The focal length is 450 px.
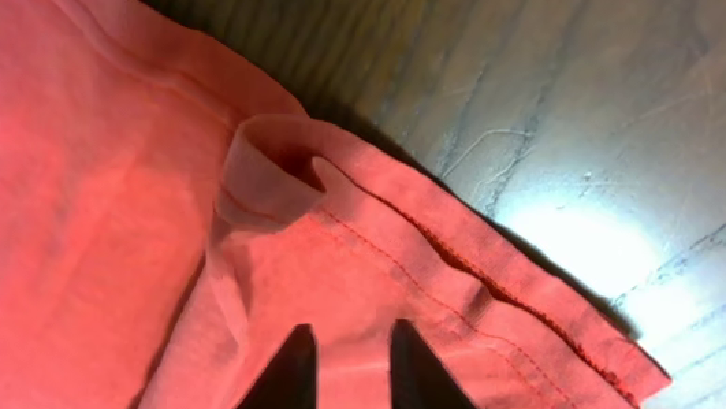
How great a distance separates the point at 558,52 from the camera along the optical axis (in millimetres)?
108

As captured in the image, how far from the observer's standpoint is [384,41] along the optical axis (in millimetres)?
111

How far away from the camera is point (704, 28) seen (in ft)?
0.340

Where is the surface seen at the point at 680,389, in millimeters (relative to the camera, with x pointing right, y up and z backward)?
(103, -60, -147)

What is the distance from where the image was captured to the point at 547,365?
0.140 meters

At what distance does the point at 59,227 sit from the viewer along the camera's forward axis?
0.138 metres

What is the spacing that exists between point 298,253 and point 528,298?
0.070 m

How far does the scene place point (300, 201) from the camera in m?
0.116

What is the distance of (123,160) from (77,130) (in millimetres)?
15

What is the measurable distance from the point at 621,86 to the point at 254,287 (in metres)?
0.115

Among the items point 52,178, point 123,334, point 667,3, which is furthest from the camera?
point 123,334

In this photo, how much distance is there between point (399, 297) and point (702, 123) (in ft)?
0.299

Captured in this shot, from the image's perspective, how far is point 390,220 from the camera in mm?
125

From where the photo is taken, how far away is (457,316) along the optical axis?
0.135 metres

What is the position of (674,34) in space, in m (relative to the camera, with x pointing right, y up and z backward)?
(0.073, 0.040, -0.105)

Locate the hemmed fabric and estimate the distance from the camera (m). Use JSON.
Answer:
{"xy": [82, 197], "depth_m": 0.133}

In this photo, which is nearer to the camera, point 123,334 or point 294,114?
point 294,114

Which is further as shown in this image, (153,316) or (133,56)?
(153,316)
